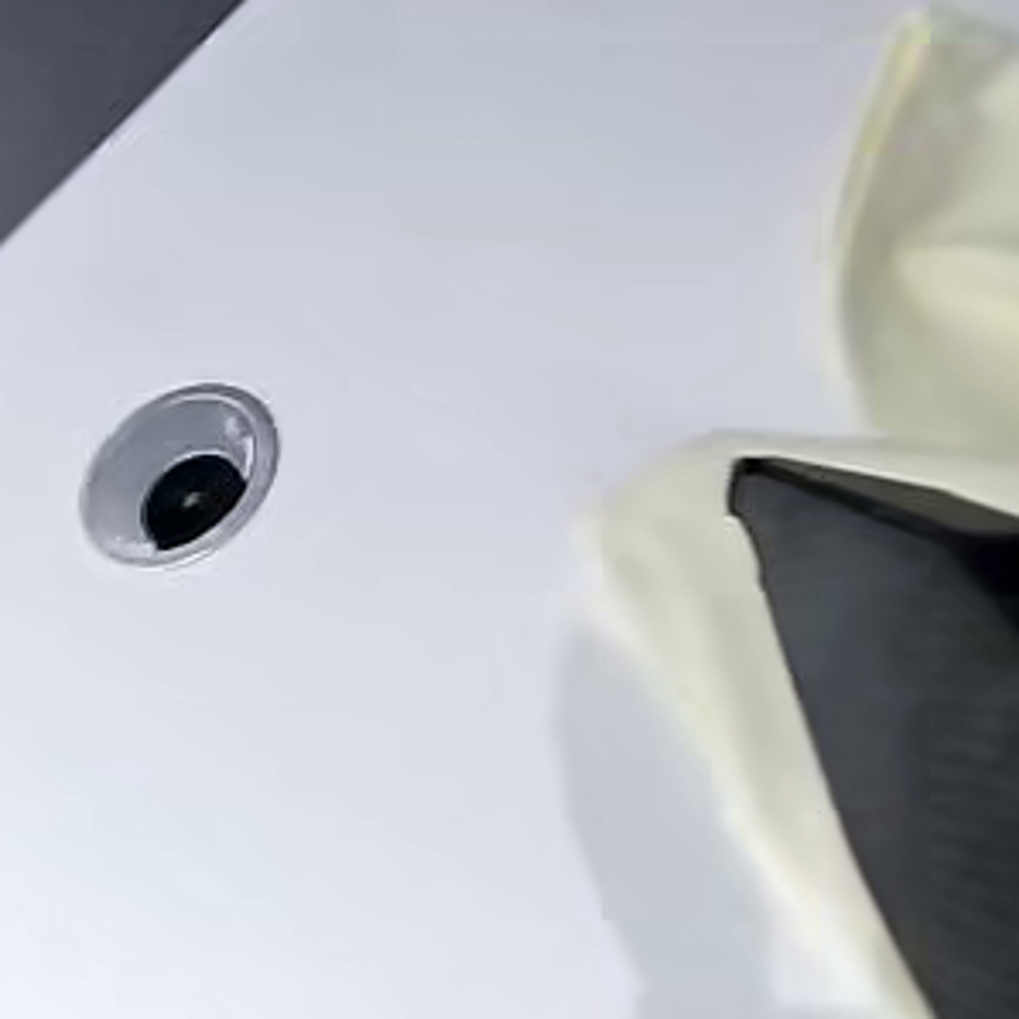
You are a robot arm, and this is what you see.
[request] width of the grommet? In mm, please.
[reply] 61 mm
